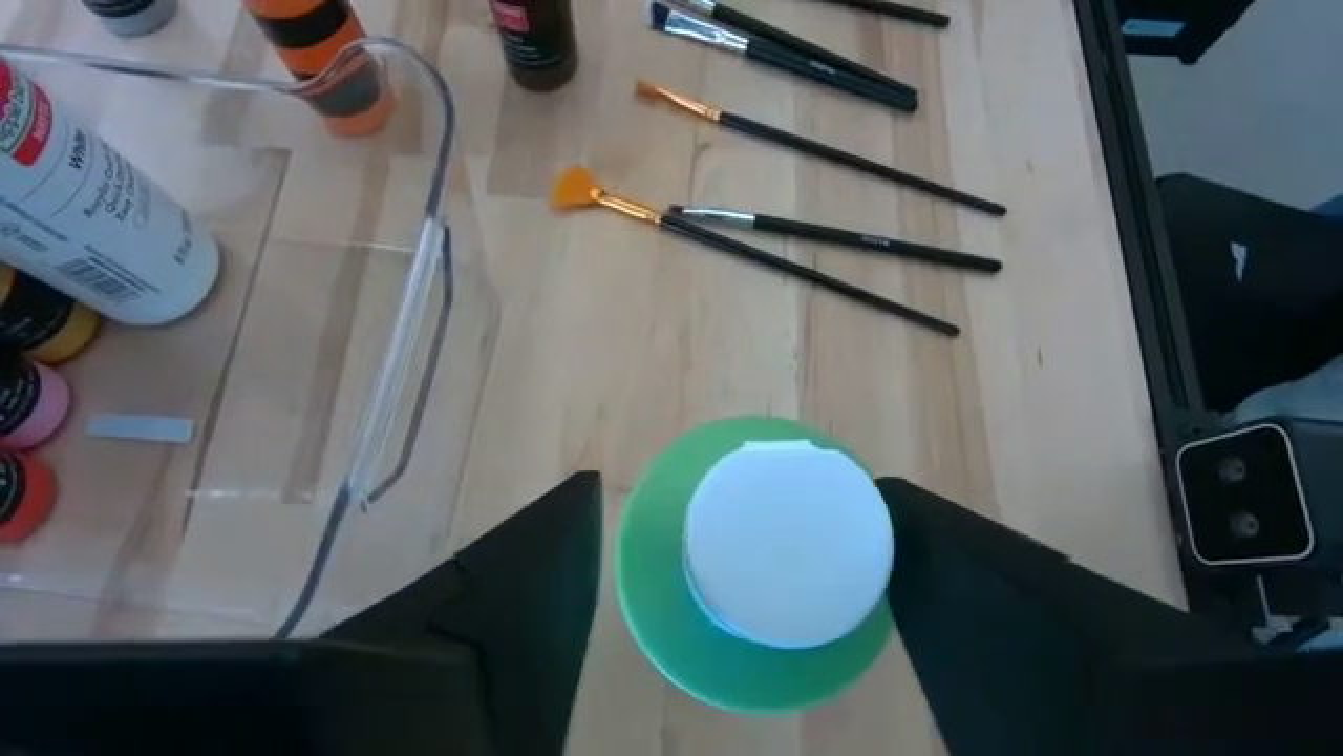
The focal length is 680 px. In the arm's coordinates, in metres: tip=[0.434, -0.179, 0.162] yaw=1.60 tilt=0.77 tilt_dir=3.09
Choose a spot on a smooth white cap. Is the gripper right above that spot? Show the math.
Smooth white cap: at (792, 540)
Where the gripper would land: (740, 502)
Offset right in the image ≈ 0.003 m
Offset up in the image ≈ -0.010 m
Image right, in the arm's axes = (cos(yaw), sin(yaw)) = (cos(1.60), sin(1.60)) = (-0.029, 1.000)
Image up, in the arm's axes = (-sin(yaw), cos(yaw)) = (-1.000, -0.029)
Move = offset right × image right + offset up × image up = 0.003 × (-0.029, 1.000) + (-0.010) × (-1.000, -0.029) = (0.010, 0.003) m
New position = tip + move = (0.434, -0.179) + (0.010, 0.003) = (0.444, -0.176) m
Length of the move = √(0.010² + 0.003²) = 0.010 m
Lined up (within 0.02 m)? 0.010 < 0.02, so yes
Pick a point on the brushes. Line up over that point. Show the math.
Brushes: at (815, 148)
Where the gripper would land: (740, 502)
Offset right in the image ≈ 0.060 m
Offset up in the image ≈ 0.190 m
Image right, in the arm's axes = (cos(yaw), sin(yaw)) = (cos(1.60), sin(1.60)) = (-0.029, 1.000)
Image up, in the arm's axes = (-sin(yaw), cos(yaw)) = (-1.000, -0.029)
Move = offset right × image right + offset up × image up = 0.060 × (-0.029, 1.000) + 0.190 × (-1.000, -0.029) = (-0.192, 0.054) m
New position = tip + move = (0.434, -0.179) + (-0.192, 0.054) = (0.242, -0.125) m
Length of the move = √((-0.192)² + 0.054²) = 0.199 m
Already lined up (within 0.02 m)? 0.199 ≥ 0.02, so no
